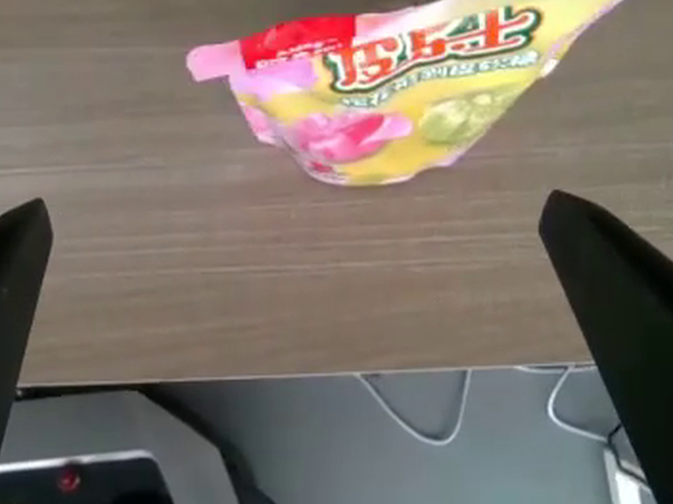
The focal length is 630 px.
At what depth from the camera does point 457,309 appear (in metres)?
0.378

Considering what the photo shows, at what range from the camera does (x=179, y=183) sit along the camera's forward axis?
36.7 cm

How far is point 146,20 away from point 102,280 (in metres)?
0.163

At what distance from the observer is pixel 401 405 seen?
1.084 meters

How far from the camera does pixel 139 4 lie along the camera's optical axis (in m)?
0.374

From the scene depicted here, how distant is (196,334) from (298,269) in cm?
7.1

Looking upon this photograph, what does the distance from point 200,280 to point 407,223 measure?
12.6 centimetres

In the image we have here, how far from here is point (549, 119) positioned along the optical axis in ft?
1.283

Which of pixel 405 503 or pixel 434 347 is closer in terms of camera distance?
pixel 434 347

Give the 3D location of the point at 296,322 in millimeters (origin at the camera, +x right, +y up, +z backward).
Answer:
(-25, -41, -368)

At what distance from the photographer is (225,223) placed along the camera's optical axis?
368 mm

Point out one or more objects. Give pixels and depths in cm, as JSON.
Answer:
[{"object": "pouch", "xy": [438, 89], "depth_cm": 26.1}]

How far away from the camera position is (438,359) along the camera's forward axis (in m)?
0.374

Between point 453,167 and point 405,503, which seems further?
point 405,503

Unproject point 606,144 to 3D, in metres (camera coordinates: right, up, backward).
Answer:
(0.156, 0.063, -0.394)

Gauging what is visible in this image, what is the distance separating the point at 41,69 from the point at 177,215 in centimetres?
12.7

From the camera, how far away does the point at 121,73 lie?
0.369 m
